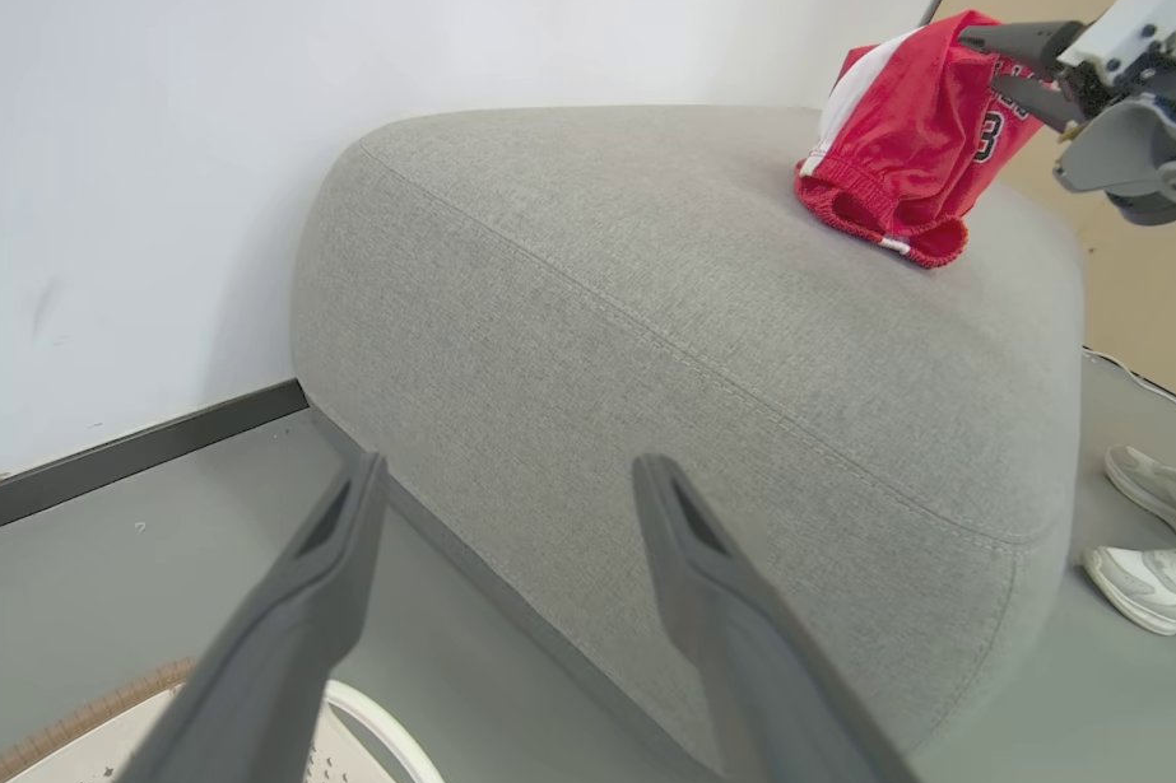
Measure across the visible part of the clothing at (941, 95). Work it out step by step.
Physical size ≈ 15.6 cm
Edge pixels: (875, 243), (978, 13)
Size in pixels = √((978 − 875)² + (243 − 13)²) = 252 px
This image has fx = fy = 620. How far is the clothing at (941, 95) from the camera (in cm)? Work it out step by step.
Distance = focal length × physical size ÷ size in pixels = 620 × 15.6 ÷ 252 = 38.4 cm
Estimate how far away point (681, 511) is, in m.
0.089
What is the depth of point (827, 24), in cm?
103.8
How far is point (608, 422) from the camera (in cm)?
33.6
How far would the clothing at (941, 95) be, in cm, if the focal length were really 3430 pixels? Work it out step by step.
Distance = focal length × physical size ÷ size in pixels = 3430 × 15.6 ÷ 252 = 212.3 cm
